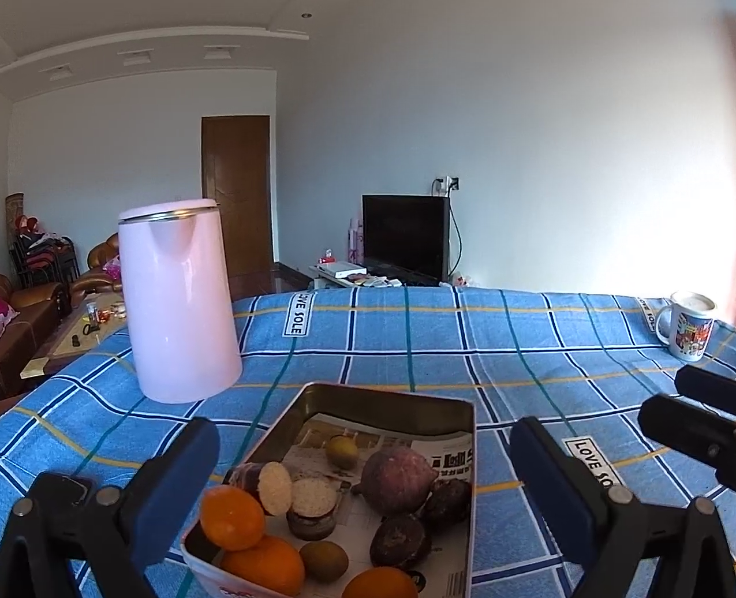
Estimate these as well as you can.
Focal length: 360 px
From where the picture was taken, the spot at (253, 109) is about 3.8 meters away.
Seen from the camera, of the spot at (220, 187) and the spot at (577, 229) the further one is the spot at (220, 187).
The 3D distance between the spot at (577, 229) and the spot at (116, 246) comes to 3.8 meters.
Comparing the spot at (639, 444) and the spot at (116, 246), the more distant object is the spot at (116, 246).
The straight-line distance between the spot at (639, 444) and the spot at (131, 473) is 0.5 meters.
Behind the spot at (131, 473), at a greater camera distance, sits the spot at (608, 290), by 0.9 meters.
